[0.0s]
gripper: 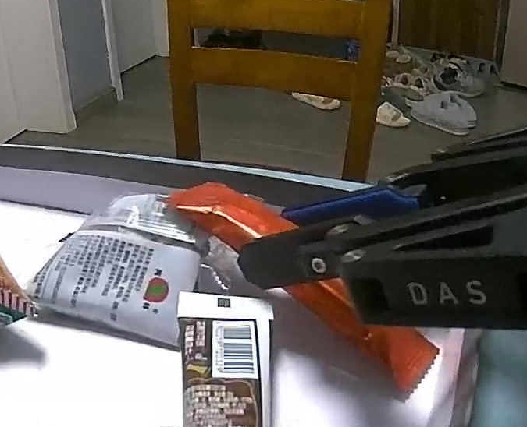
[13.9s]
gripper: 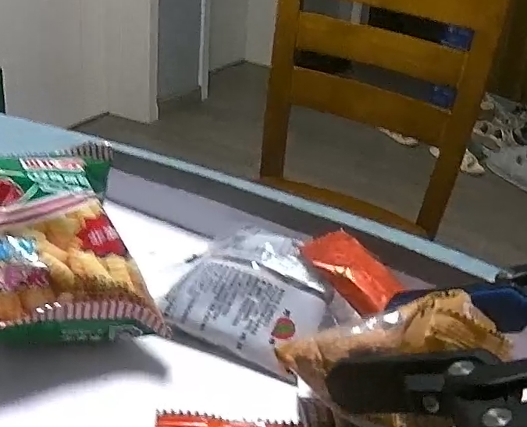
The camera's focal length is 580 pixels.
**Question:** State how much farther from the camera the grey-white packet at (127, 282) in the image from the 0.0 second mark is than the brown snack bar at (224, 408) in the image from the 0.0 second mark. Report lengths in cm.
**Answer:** 7.6

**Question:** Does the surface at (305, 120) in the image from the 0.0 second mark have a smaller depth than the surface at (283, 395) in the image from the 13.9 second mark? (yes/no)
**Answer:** No

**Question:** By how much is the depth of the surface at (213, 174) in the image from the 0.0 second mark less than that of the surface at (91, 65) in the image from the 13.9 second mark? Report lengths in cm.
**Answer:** 204.9

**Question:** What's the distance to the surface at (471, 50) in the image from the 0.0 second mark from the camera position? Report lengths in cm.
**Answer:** 316.1

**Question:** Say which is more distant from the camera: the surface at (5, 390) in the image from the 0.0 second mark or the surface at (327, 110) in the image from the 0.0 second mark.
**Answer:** surface at (327, 110) in the image from the 0.0 second mark

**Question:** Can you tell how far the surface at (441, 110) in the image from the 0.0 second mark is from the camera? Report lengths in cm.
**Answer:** 240.6

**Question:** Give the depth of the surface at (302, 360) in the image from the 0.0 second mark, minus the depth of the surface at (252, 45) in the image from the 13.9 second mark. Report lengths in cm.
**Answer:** -323.5

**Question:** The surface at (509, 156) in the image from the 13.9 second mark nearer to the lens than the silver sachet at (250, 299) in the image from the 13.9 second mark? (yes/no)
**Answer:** No

